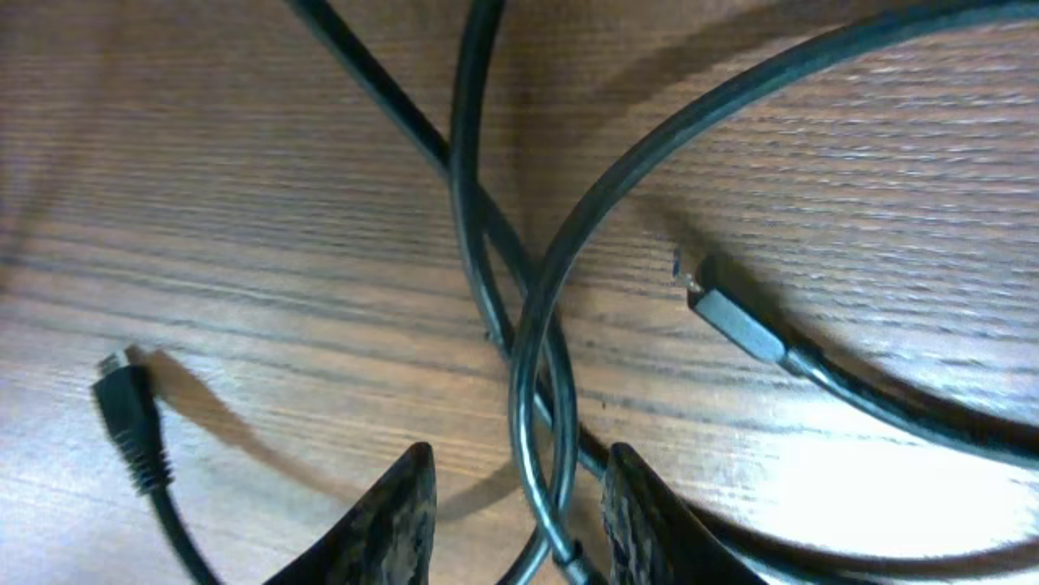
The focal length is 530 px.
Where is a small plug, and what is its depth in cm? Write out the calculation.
Pixel: (124, 397)
Opposite edges: (111, 355), (156, 488)
Size in pixels = sqrt((156 - 111)^2 + (488 - 355)^2) = 140 px
Physical size ≈ 4.7 cm
Depth = focal length * physical size / size in pixels = 530 * 4.7 / 140 = 17.8 cm
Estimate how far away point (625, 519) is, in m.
0.07
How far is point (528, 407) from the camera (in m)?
0.13
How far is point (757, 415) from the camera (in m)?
0.12
